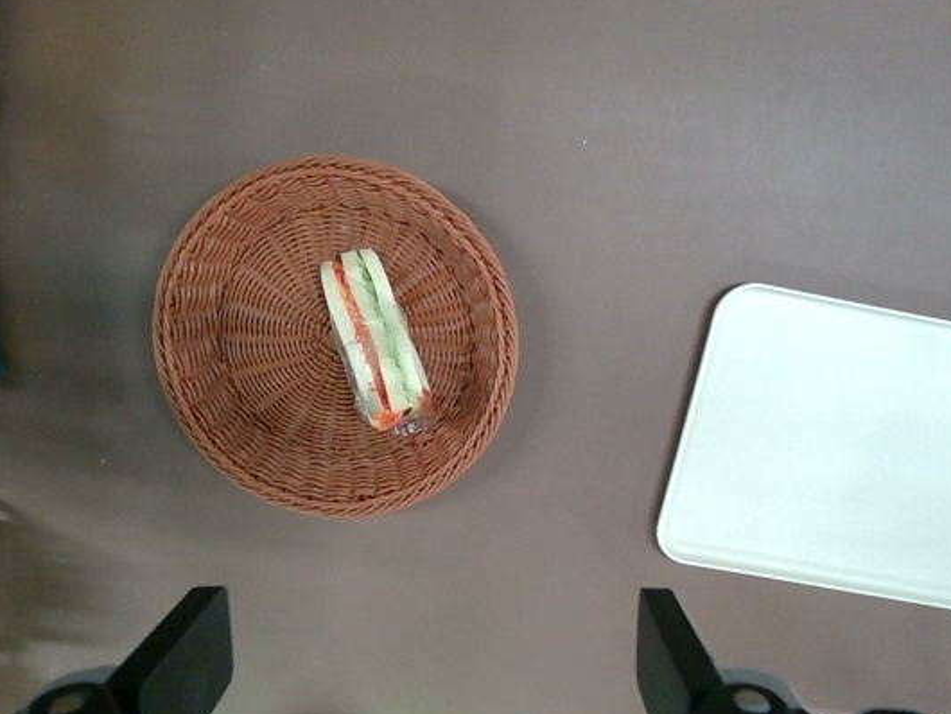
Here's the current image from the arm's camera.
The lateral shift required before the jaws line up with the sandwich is 7.0 centimetres left.
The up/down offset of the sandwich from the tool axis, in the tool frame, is 2.0 centimetres up.
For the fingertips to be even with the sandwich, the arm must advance 35.7 centimetres.
